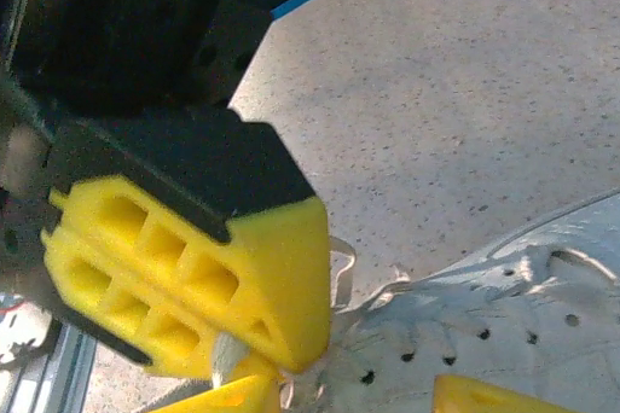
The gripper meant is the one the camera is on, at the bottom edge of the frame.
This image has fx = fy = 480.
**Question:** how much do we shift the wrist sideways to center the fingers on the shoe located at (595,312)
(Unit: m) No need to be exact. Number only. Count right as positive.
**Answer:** 0.07

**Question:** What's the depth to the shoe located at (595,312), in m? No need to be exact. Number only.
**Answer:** 0.14

